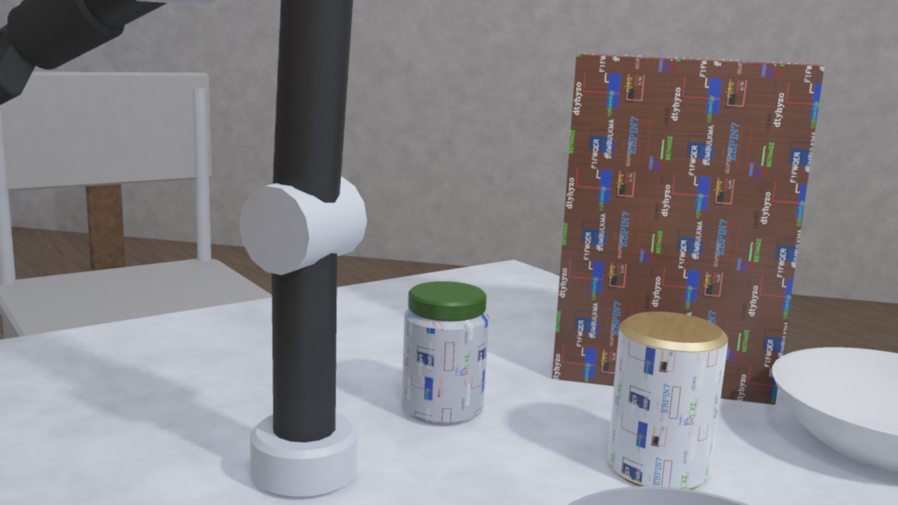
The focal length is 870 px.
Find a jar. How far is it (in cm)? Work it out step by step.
Location: (445, 353)
Endpoints: (441, 425), (448, 281)
Apparent span = √((448 − 441)² + (425 − 281)²) = 144 px
Actual span ≈ 11.4 cm
Distance from the camera = focal length × actual span ÷ apparent span = 870 × 11.4 ÷ 144 = 68.9 cm
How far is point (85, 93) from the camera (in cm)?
164.9
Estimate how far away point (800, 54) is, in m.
3.221
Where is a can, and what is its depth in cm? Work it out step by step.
Location: (666, 399)
Endpoints: (613, 395), (719, 405)
Apparent span = √((719 − 613)² + (405 − 395)²) = 106 px
Actual span ≈ 7.2 cm
Distance from the camera = focal length × actual span ÷ apparent span = 870 × 7.2 ÷ 106 = 59.1 cm
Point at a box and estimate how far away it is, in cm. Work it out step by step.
Location: (684, 206)
Endpoints: (565, 207), (799, 234)
Apparent span = √((799 − 565)² + (234 − 207)²) = 236 px
Actual span ≈ 19.4 cm
Distance from the camera = focal length × actual span ÷ apparent span = 870 × 19.4 ÷ 236 = 71.5 cm
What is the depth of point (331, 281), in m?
0.565
